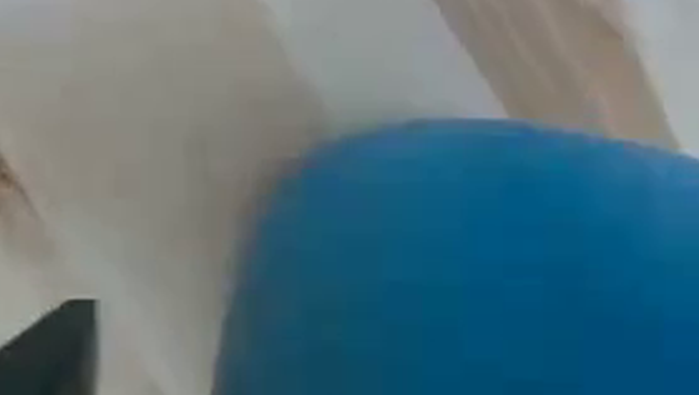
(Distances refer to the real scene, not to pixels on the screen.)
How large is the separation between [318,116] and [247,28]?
17 millimetres

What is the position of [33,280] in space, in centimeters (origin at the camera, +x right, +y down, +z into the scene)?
(-5.1, 1.3, 12.6)

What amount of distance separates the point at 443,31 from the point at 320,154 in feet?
0.09

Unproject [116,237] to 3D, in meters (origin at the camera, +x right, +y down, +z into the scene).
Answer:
(-0.037, 0.006, 0.126)

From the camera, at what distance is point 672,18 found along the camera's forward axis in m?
0.13

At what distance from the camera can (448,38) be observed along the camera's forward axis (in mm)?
128

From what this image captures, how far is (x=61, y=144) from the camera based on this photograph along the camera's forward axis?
121 mm

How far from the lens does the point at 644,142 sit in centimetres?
13.9

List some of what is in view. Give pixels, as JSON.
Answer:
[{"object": "blue cup", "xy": [584, 388]}]

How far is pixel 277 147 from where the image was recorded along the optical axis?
0.419 feet

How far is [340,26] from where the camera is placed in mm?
125

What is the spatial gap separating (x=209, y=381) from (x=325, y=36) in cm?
6.0

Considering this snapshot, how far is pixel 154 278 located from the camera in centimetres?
13.0

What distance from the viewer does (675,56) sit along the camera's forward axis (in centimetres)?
13.6
